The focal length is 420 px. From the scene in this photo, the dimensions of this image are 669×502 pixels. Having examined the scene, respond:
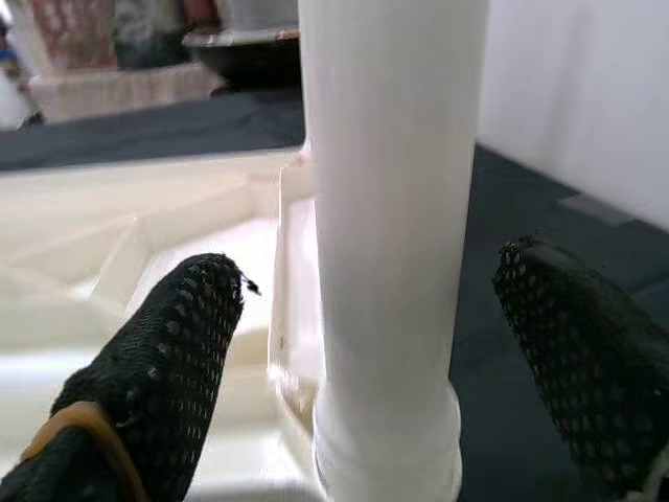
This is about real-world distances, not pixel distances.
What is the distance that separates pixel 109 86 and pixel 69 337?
3.739 ft

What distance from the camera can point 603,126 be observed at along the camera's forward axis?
405mm

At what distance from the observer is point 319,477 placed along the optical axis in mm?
116

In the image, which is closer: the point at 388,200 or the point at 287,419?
the point at 388,200

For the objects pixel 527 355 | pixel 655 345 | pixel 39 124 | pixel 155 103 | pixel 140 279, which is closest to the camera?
pixel 655 345

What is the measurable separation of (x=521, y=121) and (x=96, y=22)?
1.09 m

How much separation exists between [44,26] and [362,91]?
1.33 metres

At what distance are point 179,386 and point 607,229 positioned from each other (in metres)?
0.36

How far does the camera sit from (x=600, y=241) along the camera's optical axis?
1.052 ft

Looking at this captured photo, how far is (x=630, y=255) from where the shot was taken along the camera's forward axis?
0.30 m

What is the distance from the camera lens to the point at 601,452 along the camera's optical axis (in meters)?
0.07

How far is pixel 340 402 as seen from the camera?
9.8 centimetres

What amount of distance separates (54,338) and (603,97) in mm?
479

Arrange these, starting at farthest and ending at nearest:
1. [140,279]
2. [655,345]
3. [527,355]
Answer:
[140,279] > [527,355] > [655,345]

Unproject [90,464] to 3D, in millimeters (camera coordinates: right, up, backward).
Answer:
(-30, -27, -52)

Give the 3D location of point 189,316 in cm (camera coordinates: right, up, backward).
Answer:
(-2.4, -1.2, -7.2)

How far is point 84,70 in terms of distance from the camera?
3.702 ft

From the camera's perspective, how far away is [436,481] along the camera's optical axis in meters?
0.10

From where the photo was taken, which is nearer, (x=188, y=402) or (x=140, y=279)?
(x=188, y=402)

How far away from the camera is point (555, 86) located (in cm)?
44.5

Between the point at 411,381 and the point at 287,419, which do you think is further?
the point at 287,419

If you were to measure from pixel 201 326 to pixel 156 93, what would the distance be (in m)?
1.28

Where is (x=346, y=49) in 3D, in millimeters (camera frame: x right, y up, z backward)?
(2, 31, -65)
